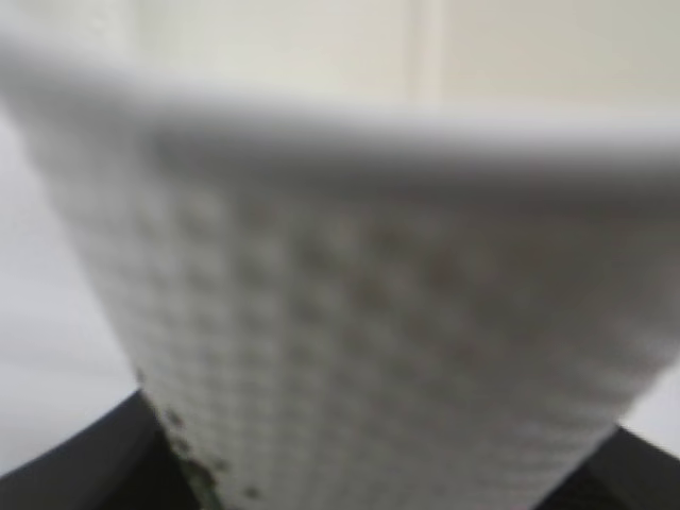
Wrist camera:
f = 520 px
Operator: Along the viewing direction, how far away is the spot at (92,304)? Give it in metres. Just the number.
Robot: 0.250
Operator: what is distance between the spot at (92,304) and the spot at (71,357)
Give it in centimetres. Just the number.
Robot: 3.1
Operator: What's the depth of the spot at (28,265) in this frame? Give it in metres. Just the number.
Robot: 0.264
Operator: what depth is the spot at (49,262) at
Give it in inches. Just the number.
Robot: 10.5
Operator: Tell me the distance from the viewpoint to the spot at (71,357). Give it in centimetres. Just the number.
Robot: 22.5
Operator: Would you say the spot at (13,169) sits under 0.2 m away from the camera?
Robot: nope
